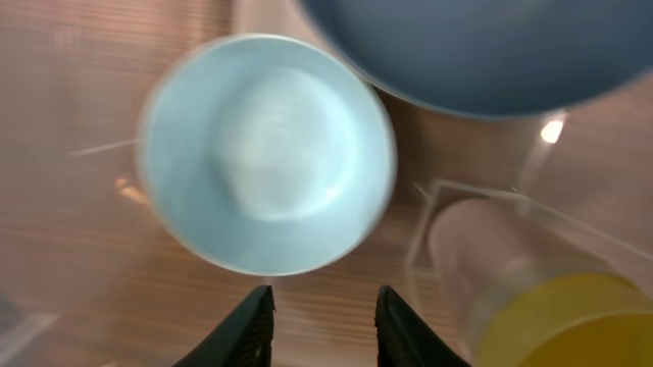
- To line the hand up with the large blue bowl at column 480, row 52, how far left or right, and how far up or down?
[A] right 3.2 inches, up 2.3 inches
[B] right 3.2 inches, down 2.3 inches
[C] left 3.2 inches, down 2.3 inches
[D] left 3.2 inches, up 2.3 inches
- A
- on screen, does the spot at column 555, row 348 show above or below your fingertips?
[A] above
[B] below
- B
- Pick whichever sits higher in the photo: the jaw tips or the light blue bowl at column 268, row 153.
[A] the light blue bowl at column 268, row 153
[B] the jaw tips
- A
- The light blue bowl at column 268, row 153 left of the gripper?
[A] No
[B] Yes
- B
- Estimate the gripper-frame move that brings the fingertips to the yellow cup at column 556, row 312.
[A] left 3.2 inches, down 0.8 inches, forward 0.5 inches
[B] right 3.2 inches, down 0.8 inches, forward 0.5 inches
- B
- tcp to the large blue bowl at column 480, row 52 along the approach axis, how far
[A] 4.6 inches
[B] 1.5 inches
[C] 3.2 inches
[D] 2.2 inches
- A
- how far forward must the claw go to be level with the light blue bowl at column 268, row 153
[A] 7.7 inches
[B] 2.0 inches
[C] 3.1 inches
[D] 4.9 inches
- D
